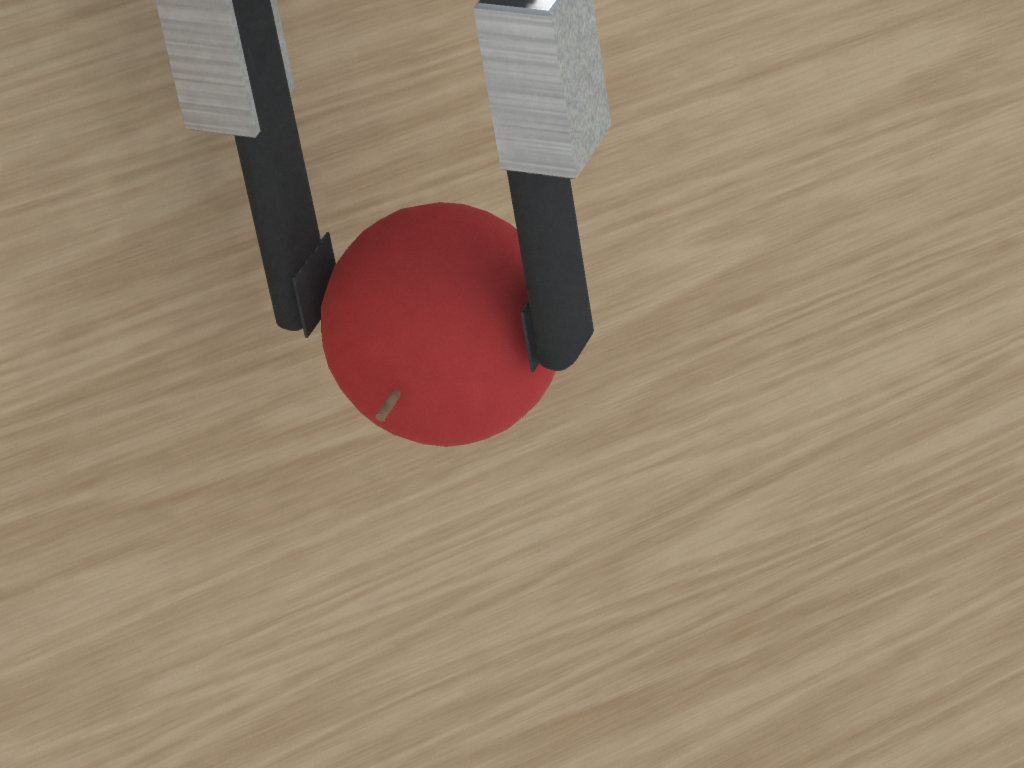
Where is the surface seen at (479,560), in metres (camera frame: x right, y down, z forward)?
(-0.010, 0.053, 1.064)

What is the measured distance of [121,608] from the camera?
983mm

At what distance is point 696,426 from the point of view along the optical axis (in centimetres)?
110.0

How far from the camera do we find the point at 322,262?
92.6 cm

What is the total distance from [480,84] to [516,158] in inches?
5.35

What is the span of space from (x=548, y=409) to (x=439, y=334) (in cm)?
16.7

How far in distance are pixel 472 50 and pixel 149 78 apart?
0.348ft

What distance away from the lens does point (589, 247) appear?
3.412 feet

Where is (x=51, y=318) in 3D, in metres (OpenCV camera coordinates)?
(-0.120, -0.017, 0.927)

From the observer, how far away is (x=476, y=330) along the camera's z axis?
0.894m

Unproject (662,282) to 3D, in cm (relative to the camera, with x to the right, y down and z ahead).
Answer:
(4.5, -3.0, 106.5)

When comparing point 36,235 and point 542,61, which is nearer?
point 542,61

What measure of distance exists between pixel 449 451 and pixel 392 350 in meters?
0.144

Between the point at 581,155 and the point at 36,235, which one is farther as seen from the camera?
the point at 36,235

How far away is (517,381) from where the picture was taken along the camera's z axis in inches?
35.57

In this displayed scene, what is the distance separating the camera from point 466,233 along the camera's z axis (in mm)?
903

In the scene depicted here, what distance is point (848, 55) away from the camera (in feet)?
3.531

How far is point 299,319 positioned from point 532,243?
0.266 feet

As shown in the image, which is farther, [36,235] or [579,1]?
[36,235]

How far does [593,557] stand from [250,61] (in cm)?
27.1

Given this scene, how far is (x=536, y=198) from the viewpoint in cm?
86.4
